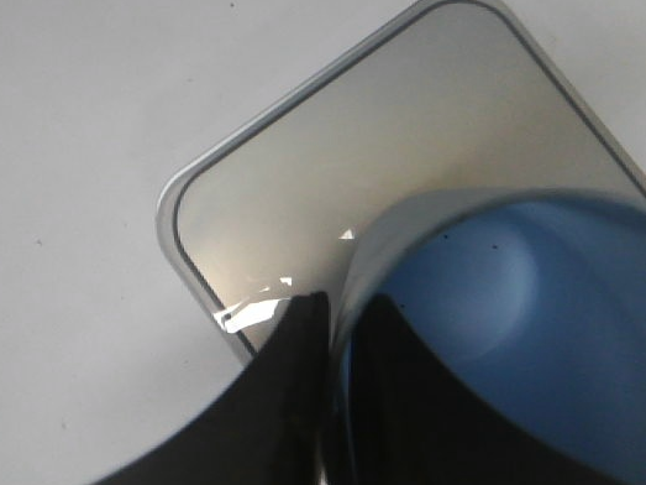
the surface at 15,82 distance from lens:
23.3 centimeters.
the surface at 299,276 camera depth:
19.1 centimeters.
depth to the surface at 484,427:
7.1 centimeters.
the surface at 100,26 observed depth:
23.4 centimeters.
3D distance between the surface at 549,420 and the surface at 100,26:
20.8 centimeters.
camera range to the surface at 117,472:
6.4 centimeters.
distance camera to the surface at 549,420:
15.8 centimeters.
